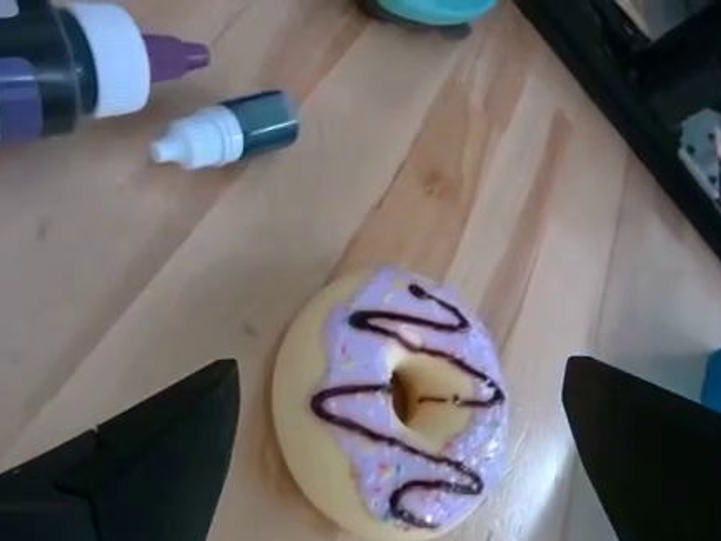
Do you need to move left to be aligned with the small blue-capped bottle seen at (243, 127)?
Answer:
Yes.
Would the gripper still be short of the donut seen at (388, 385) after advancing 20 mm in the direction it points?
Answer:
Yes.
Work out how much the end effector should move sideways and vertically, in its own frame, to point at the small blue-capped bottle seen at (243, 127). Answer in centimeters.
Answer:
4.7 to the left, 4.6 up
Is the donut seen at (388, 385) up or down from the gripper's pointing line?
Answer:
down
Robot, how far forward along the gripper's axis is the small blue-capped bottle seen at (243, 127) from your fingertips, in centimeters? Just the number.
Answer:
7.5
